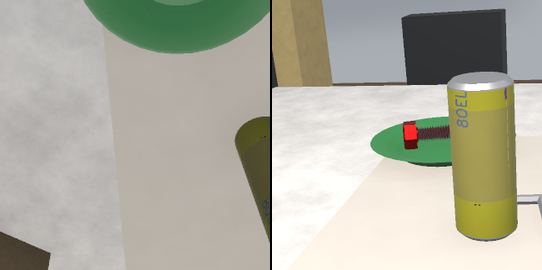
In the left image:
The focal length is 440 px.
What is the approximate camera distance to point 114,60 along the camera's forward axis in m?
0.403

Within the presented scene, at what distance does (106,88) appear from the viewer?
421 millimetres

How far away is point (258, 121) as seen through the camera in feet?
1.421

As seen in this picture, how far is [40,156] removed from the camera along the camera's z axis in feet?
1.536

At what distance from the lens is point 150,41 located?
1.227 ft

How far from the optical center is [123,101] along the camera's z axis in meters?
0.430

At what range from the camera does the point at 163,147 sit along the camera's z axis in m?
0.464
